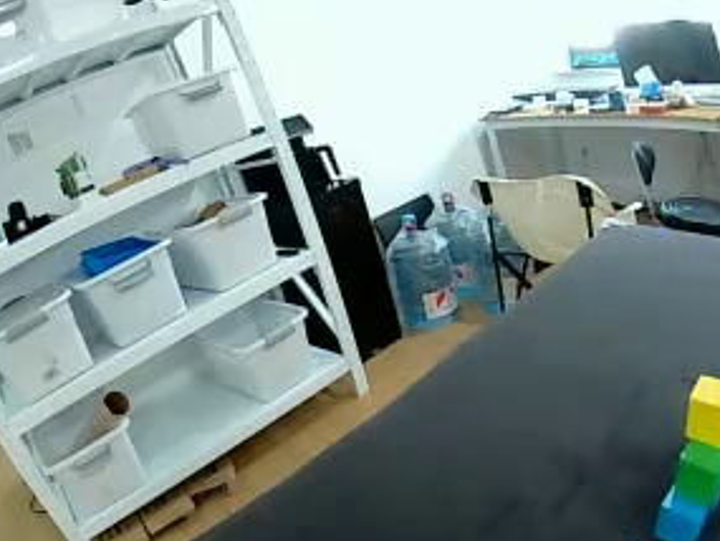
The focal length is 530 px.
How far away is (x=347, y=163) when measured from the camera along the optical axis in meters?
2.347

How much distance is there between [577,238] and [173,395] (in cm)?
152.8

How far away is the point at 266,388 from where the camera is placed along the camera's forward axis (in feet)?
5.452

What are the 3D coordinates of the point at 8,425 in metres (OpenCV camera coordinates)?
(-0.894, 0.369, 1.104)

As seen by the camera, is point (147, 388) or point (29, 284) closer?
point (29, 284)

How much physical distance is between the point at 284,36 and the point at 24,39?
45.87 inches

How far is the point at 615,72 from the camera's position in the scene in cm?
239.5

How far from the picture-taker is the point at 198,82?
139.5 cm

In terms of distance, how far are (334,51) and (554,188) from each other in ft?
3.889

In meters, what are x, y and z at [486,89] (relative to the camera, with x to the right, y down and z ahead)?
(0.723, -1.012, 2.786)

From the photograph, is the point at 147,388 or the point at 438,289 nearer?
the point at 147,388

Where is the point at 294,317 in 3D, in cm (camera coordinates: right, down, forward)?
(-21.3, 15.2, 171.5)

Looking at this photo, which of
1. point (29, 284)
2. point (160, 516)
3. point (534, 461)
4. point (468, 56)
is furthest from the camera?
point (468, 56)

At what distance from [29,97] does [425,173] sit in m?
1.796

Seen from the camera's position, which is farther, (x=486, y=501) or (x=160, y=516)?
(x=160, y=516)

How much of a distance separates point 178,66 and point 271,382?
1205 millimetres

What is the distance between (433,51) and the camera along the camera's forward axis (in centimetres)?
257.2

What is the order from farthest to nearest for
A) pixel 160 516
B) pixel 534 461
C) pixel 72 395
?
pixel 160 516, pixel 72 395, pixel 534 461

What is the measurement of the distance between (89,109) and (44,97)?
0.170 metres

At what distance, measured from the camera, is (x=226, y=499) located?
57.53 inches

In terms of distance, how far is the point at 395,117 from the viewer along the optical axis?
2.480 metres

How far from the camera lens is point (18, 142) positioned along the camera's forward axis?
4.854ft

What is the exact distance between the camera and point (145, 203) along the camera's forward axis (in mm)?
1743
